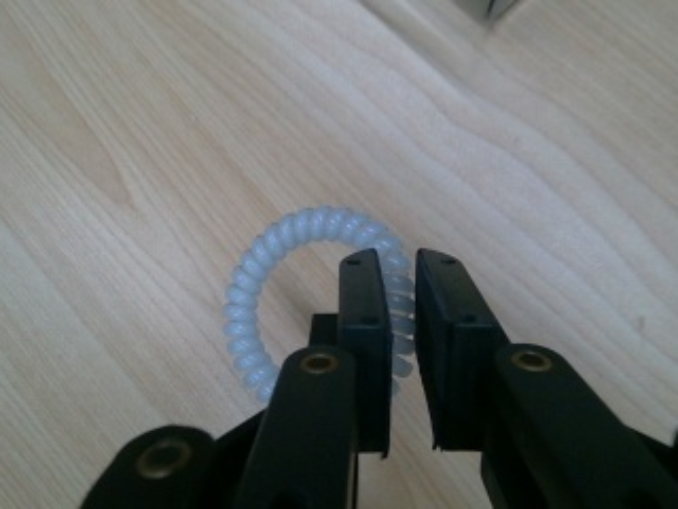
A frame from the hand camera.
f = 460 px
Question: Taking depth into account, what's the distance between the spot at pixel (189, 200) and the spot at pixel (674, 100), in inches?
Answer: 7.1 in

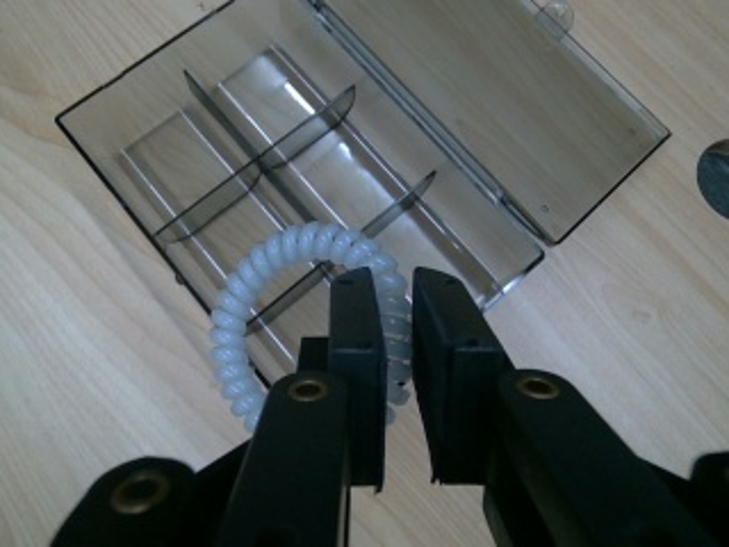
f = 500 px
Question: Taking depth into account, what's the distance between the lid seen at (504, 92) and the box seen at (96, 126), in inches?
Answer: 8.7 in

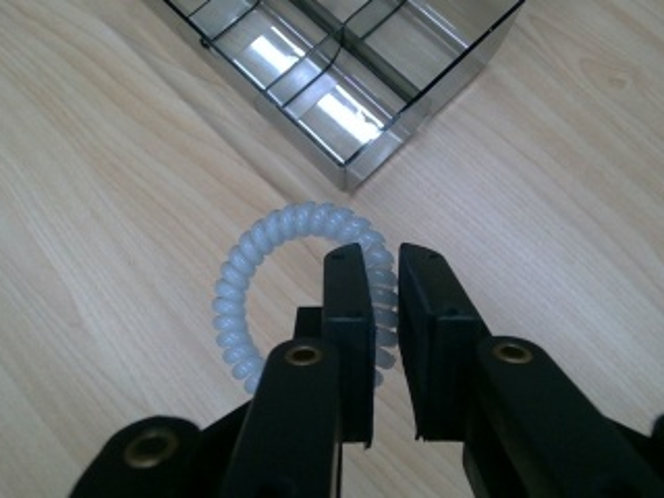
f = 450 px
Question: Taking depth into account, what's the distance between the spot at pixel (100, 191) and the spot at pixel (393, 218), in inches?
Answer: 6.0 in

